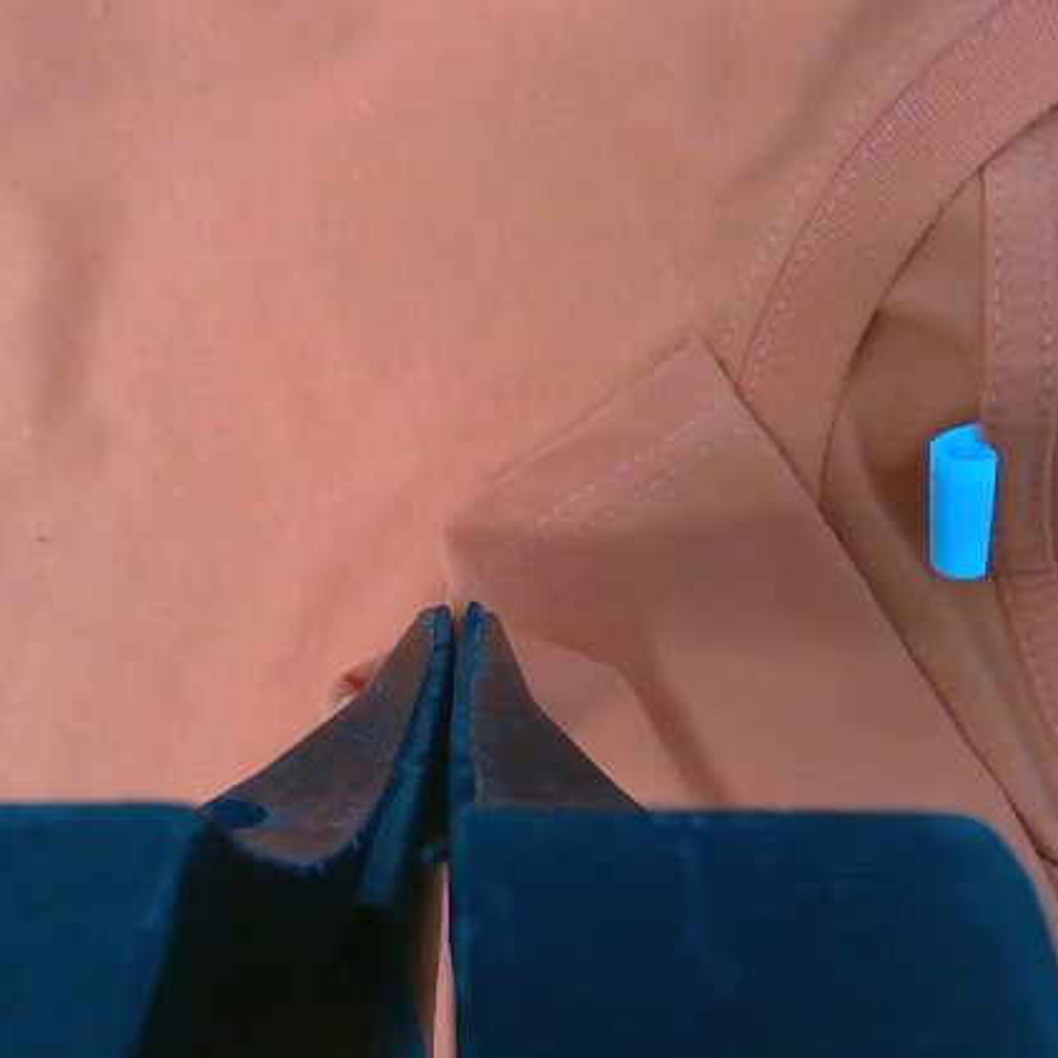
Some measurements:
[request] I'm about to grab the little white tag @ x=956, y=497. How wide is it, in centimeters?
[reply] roughly 1.1 cm
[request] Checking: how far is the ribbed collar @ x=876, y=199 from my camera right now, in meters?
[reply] roughly 0.175 m
